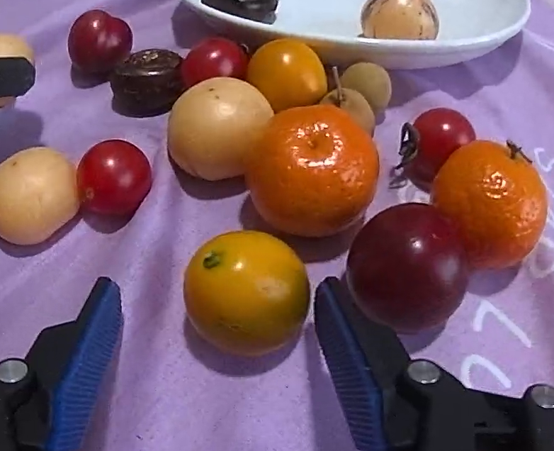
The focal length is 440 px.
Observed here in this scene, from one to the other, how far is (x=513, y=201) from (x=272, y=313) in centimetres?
8.8

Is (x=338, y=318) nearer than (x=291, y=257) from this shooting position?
Yes

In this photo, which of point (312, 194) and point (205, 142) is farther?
point (205, 142)

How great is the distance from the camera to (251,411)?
12.6cm

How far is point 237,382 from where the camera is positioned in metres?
0.132

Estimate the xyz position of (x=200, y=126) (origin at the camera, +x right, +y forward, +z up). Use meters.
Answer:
(-0.030, 0.165, 0.038)

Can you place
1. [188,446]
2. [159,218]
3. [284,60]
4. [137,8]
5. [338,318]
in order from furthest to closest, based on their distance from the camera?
[137,8], [284,60], [159,218], [188,446], [338,318]

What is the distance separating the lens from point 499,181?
133 mm

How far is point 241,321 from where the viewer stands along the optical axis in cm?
11.3

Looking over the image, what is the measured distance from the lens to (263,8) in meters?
0.248

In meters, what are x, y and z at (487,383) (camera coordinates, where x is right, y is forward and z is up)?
(0.071, 0.127, -0.053)

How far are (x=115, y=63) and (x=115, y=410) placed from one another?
0.648 feet

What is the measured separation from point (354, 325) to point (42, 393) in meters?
0.065

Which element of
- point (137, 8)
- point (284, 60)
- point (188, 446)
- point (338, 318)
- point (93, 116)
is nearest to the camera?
point (338, 318)

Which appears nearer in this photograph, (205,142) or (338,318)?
(338,318)

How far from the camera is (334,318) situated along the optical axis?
3.96 inches

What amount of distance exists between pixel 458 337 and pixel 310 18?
0.222 m

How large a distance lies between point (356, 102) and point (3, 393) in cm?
16.5

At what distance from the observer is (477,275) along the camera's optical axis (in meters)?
0.154

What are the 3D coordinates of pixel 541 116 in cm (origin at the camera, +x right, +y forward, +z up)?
(15.0, 20.6, 5.5)

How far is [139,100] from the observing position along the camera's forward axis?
21.4 cm

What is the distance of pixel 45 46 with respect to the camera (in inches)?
10.50

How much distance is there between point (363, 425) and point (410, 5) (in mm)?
213
